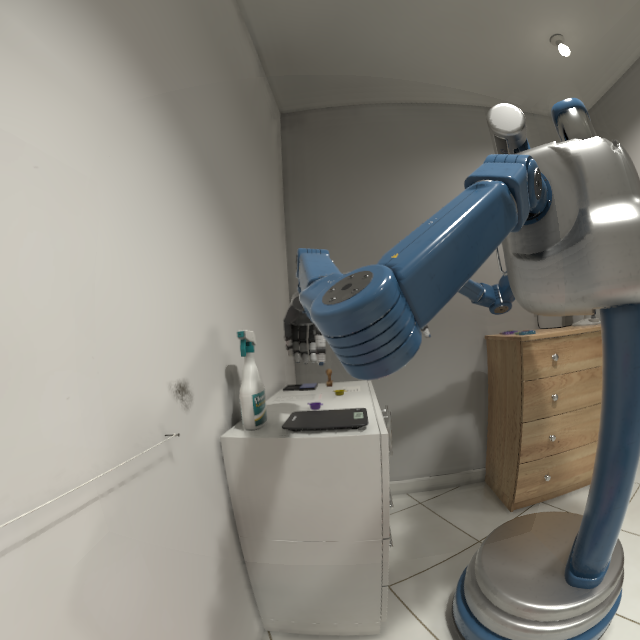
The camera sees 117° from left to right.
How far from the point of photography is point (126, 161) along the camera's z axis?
16.81 inches

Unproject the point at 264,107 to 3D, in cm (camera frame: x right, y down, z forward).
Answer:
(-30.6, -117.2, 143.0)

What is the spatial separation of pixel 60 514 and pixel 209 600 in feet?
1.605

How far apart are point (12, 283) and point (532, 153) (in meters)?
0.971

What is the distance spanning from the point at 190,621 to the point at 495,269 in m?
2.086

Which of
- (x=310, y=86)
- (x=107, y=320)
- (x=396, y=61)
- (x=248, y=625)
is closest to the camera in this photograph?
(x=107, y=320)

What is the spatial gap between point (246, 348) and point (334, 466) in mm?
383

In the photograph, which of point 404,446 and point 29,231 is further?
point 404,446

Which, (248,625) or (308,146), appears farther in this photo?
(308,146)

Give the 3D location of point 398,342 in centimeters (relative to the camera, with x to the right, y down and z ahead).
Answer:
(8.9, 2.5, 34.5)

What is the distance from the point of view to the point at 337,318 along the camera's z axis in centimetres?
33.0

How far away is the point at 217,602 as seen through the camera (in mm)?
514

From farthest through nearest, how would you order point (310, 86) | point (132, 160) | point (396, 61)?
point (310, 86) > point (396, 61) > point (132, 160)

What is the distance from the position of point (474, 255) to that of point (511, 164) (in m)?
0.251

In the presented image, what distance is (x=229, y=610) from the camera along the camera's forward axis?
0.551 meters

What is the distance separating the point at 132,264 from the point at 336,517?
0.742 metres

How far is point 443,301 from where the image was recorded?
38.5 cm

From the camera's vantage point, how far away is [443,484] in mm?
1661

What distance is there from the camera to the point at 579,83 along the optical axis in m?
1.175

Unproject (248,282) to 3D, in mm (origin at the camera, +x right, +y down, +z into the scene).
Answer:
(-257, -135, 1097)

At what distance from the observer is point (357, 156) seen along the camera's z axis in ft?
5.911

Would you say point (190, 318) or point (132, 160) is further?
point (190, 318)

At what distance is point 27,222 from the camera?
0.242 m
